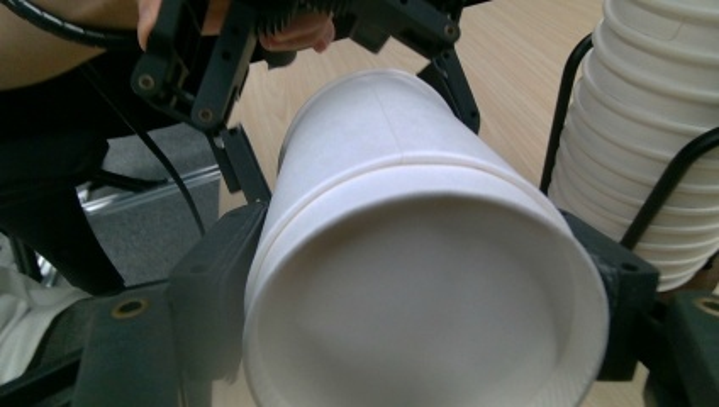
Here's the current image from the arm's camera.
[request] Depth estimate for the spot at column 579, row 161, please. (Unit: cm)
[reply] 18.4
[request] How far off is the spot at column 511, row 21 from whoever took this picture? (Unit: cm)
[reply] 49.0
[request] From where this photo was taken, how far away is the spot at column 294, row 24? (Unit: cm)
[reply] 16.1
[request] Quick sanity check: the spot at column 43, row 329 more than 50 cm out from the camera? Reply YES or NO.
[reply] NO
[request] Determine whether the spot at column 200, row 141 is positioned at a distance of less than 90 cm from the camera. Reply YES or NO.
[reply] NO
